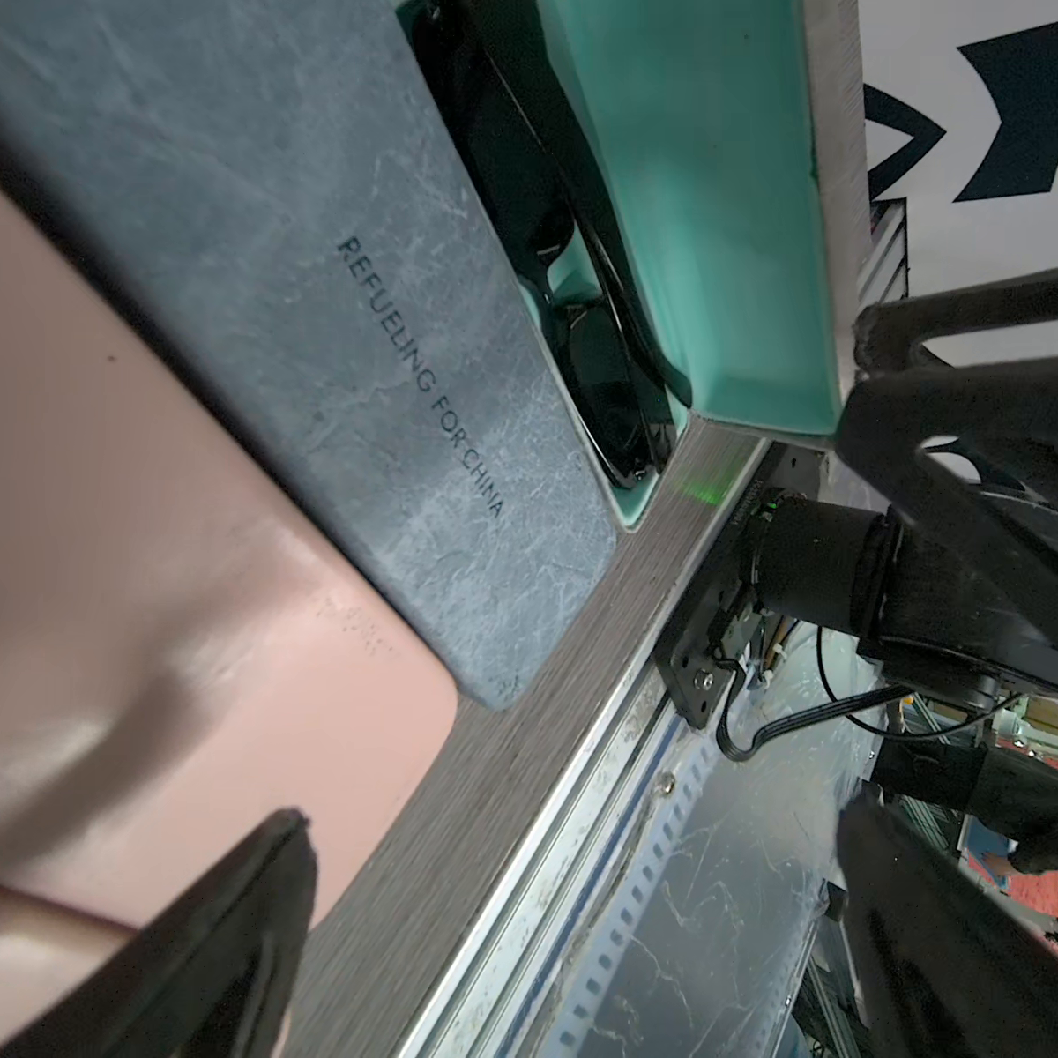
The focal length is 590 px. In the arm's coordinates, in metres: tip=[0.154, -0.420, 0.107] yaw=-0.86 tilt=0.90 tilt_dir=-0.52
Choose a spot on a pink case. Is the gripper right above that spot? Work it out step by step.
Pink case: pixel (50, 651)
Where the gripper would land: (369, 716)
Gap right in the picture ≈ -0.051 m
Gap up in the picture ≈ 0.032 m
Picture right, in the arm's axes = (cos(yaw), sin(yaw)) = (cos(-0.86), sin(-0.86)) = (0.652, -0.758)
Picture up, in the arm's axes = (-sin(yaw), cos(yaw)) = (0.758, 0.652)
Move = gap right × picture right + gap up × picture up = -0.051 × (0.652, -0.758) + 0.032 × (0.758, 0.652) = (-0.009, 0.060) m
New position = tip + move = (0.154, -0.420) + (-0.009, 0.060) = (0.145, -0.360) m
Distance to move = √((-0.009)² + 0.060²) = 0.061 m
Lined up (within 0.02 m)? 0.061 ≥ 0.02, so no
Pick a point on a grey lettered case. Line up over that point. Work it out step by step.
Grey lettered case: pixel (227, 145)
Where the gripper would land: (369, 716)
Gap right in the picture ≈ -0.021 m
Gap up in the picture ≈ 0.101 m
Picture right, in the arm's axes = (cos(yaw), sin(yaw)) = (cos(-0.86), sin(-0.86)) = (0.652, -0.758)
Picture up, in the arm's axes = (-sin(yaw), cos(yaw)) = (0.758, 0.652)
Move = gap right × picture right + gap up × picture up = -0.021 × (0.652, -0.758) + 0.101 × (0.758, 0.652) = (0.063, 0.082) m
New position = tip + move = (0.154, -0.420) + (0.063, 0.082) = (0.217, -0.338) m
Distance to move = √(0.063² + 0.082²) = 0.103 m
Lined up to begin with (within 0.02 m)? 0.103 ≥ 0.02, so no
